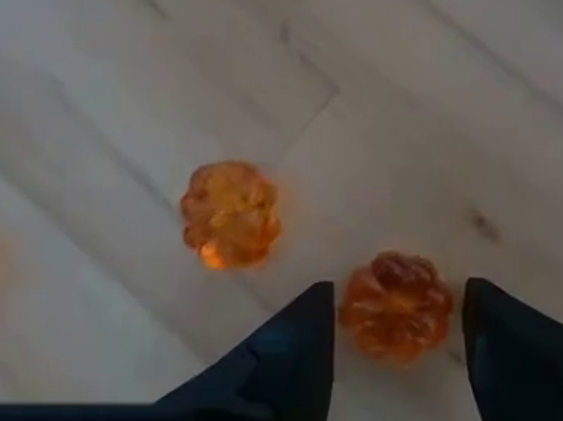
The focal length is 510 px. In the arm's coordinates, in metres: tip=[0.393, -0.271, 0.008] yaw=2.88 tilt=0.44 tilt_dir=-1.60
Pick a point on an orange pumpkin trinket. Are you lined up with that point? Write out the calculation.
Orange pumpkin trinket: at (395, 308)
Spot straight below the gripper: (397, 303)
Offset right in the image: about -0.001 m
Offset up in the image: about -0.001 m
Image right, in the arm's axes = (cos(yaw), sin(yaw)) = (cos(2.88), sin(2.88)) = (-0.966, 0.259)
Image up, in the arm's axes = (-sin(yaw), cos(yaw)) = (-0.259, -0.966)
Move = offset right * image right + offset up * image up = -0.001 * (-0.966, 0.259) + (-0.001) * (-0.259, -0.966) = (0.001, 0.001) m
Goal = tip + move = (0.393, -0.271) + (0.001, 0.001) = (0.394, -0.270) m
Distance to move = sqrt(0.001^2 + 0.001^2) = 0.001 m
Lined up (within 0.02 m)? 0.001 < 0.02, so yes
